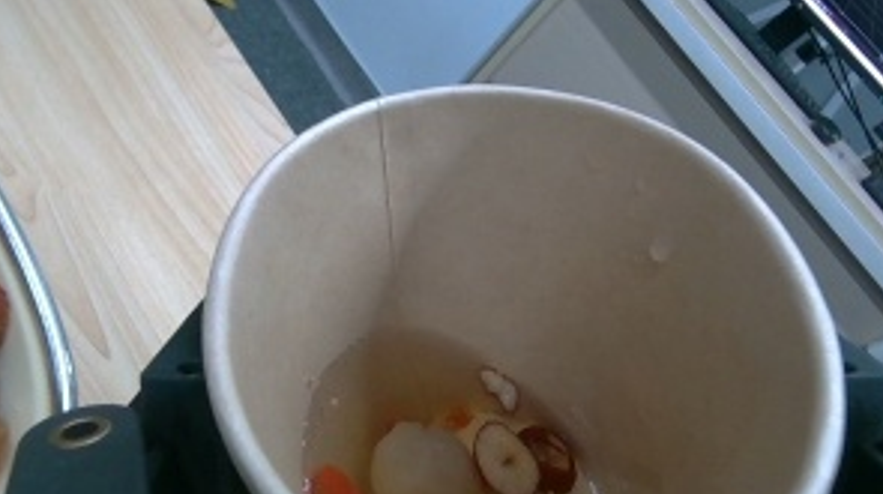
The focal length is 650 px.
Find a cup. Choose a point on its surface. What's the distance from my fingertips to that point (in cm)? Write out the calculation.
Where the fingertips would meet: at (480, 298), depth ~ 11.2 cm
Cup: at (522, 351), depth ~ 13.0 cm
Ahead = object depth - fingertip depth = 13.0 - 11.2 = 1.8 cm
Right of the fingertips ~ 1.0 cm
Down from the fingertips ~ 1.2 cm
Distance = sqrt(ahead**2 + right**2 + down**2) = sqrt(1.8**2 + 1.0**2 + 1.2**2) = 2.4 cm
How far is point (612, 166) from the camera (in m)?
0.095
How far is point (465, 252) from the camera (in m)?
0.115
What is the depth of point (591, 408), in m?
0.122
